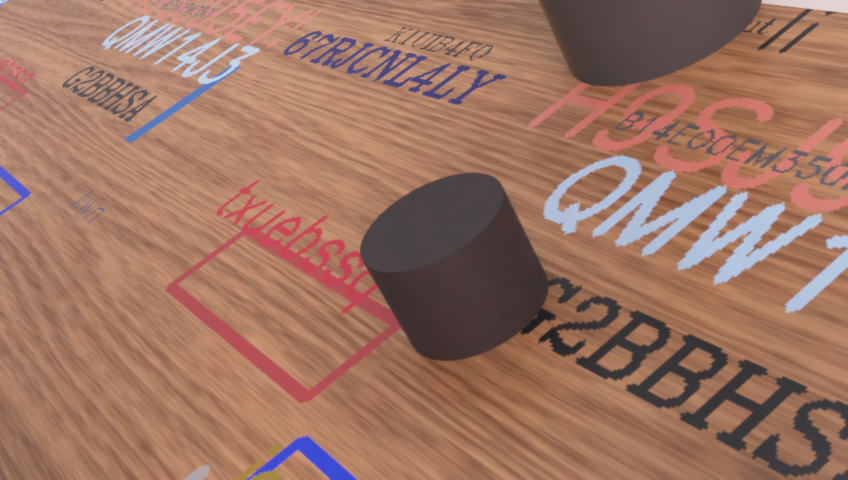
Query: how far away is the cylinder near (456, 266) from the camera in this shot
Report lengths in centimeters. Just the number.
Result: 27.2
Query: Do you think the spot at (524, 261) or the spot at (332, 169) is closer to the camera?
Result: spot at (524, 261)
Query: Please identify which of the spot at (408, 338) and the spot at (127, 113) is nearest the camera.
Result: spot at (408, 338)
